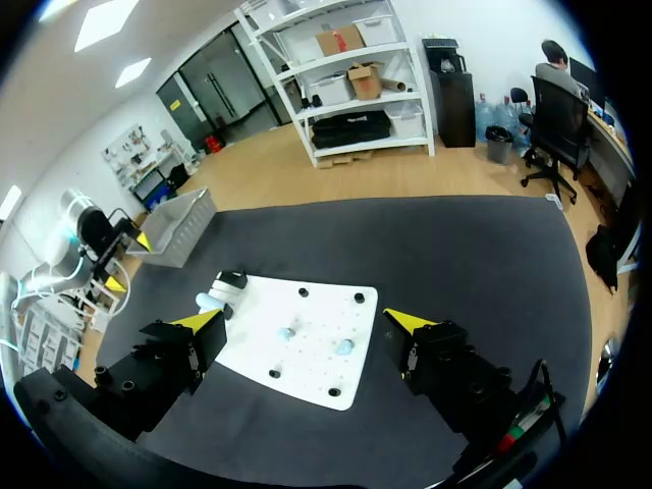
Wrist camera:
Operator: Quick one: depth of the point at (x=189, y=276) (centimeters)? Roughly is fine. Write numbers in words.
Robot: forty-four centimetres
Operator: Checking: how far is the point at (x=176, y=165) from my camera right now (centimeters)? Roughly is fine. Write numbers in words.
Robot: three hundred sixty-four centimetres
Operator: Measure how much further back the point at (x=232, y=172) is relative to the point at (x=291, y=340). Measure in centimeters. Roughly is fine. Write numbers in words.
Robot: two hundred fifty-eight centimetres
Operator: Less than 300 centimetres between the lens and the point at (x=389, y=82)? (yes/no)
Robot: yes
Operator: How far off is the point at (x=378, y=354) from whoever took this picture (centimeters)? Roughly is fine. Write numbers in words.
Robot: twenty-one centimetres
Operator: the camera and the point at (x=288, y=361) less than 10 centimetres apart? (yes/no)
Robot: no
